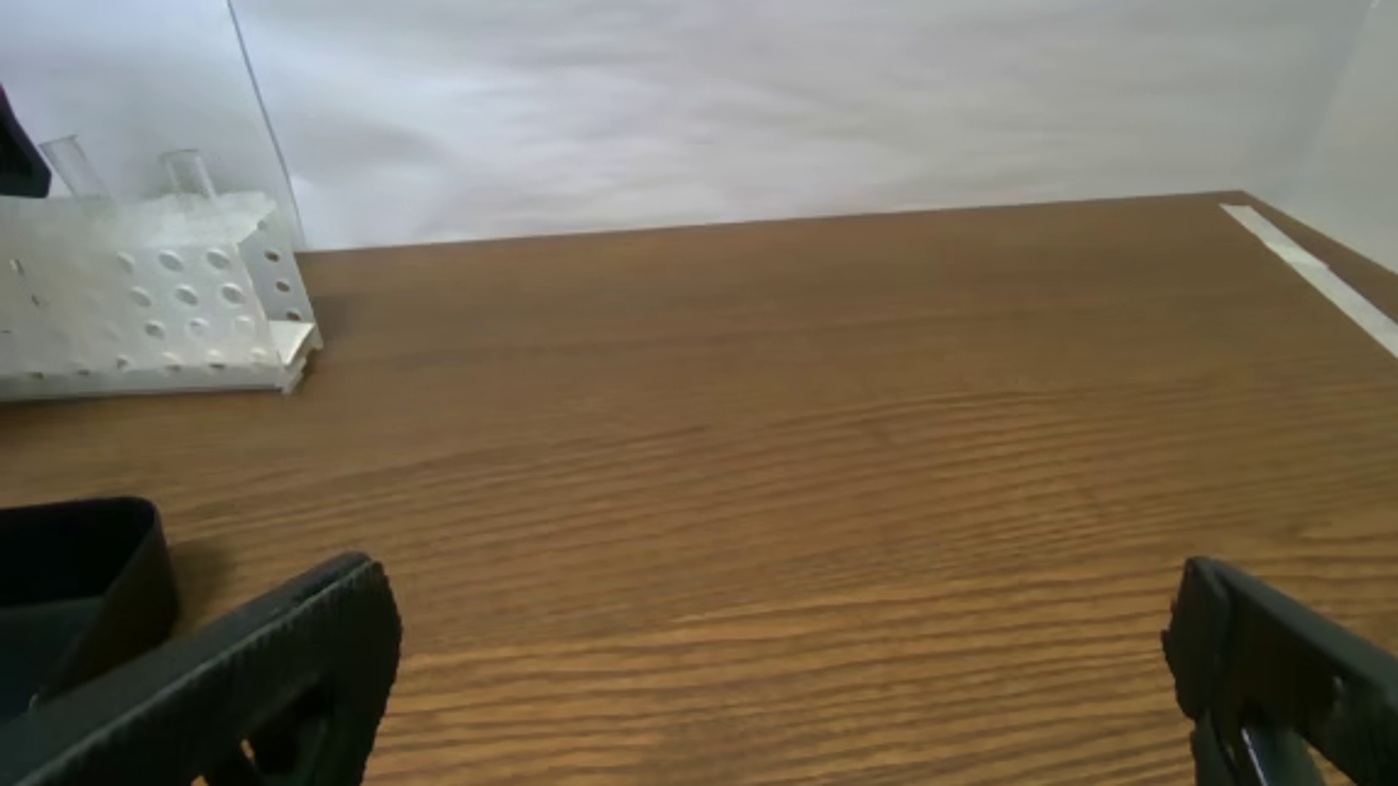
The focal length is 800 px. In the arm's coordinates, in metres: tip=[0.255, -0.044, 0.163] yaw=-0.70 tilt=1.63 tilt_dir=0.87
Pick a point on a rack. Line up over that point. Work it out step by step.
Rack: pixel (148, 297)
Going straight down, the gripper lands: below the picture
Error right in the picture ~ -0.338 m
Error up in the picture ~ 0.266 m
Picture right, in the arm's axes = (cos(yaw), sin(yaw)) = (cos(-0.70), sin(-0.70)) = (0.765, -0.644)
Picture up, in the arm's axes = (-sin(yaw), cos(yaw)) = (0.644, 0.765)
Move = error right * picture right + error up * picture up = -0.338 * (0.765, -0.644) + 0.266 * (0.644, 0.765) = (-0.087, 0.421) m
New position = tip + move = (0.255, -0.044) + (-0.087, 0.421) = (0.168, 0.377) m
Distance to move = sqrt((-0.087)**2 + 0.421**2) = 0.430 m
Lined up before moving (within 0.02 m)? 0.430 >= 0.02, so no
